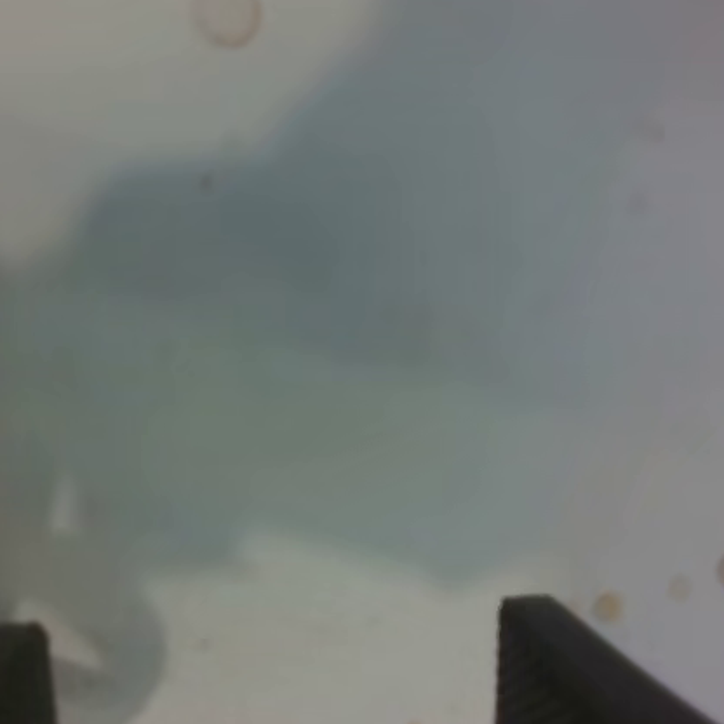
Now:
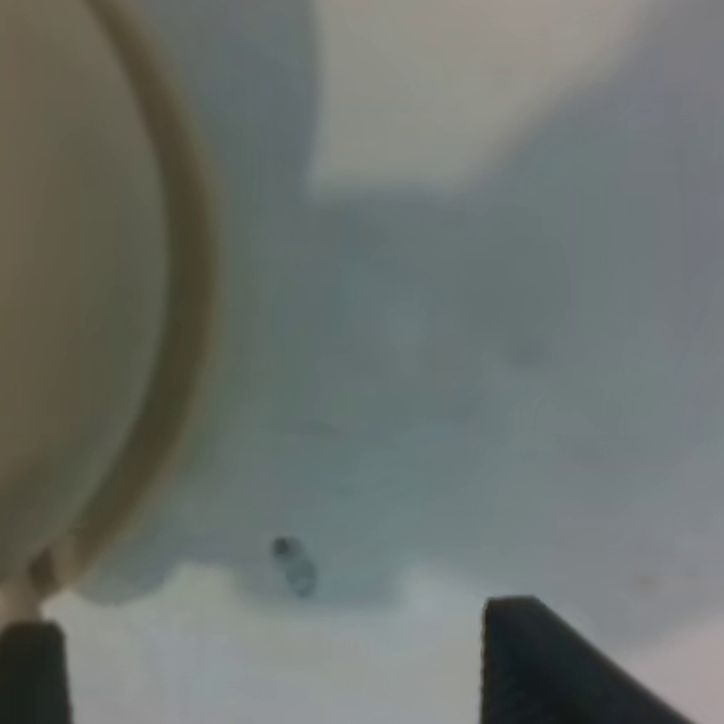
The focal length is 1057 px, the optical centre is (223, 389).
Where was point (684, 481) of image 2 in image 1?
[422, 633]
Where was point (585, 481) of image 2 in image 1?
[340, 659]
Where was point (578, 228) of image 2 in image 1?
[262, 450]
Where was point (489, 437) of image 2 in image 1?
[247, 647]
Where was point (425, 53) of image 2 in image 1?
[86, 344]
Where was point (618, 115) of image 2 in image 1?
[263, 350]
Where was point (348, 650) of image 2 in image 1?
out of view
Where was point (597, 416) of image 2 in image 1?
[332, 601]
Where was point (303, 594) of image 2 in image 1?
out of view
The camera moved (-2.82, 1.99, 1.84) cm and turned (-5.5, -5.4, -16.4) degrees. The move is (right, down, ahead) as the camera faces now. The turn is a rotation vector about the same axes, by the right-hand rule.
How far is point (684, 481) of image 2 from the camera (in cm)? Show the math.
Match in image 1: (422, 633)
Lens distortion: small
Corrected for the turn = (422, 633) rotated by (5.5, 5.4, 16.4) degrees = (458, 593)
Parallax in x = 458 - 684 = -226 px
Pixels from centre = 458 - 223 = 235 px
Depth = (focal length * move right - pixels from centre * move ahead) / parallax = (1057 * (-2.82) - 235 * 1.84) / (-226) = (-2980.74 - 432.4) / (-226) = -3413.14 / (-226) = 15.1 cm
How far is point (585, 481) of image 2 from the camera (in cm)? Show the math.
Match in image 1: (340, 659)
Lens distortion: small
Corrected for the turn = (340, 659) rotated by (5.5, 5.4, 16.4) degrees = (371, 593)
Parallax in x = 371 - 585 = -214 px
Pixels from centre = 371 - 223 = 148 px
Depth = (focal length * move right - pixels from centre * move ahead) / parallax = (1057 * (-2.82) - 148 * 1.84) / (-214) = (-2980.74 - 272.32) / (-214) = -3253.06 / (-214) = 15.2 cm
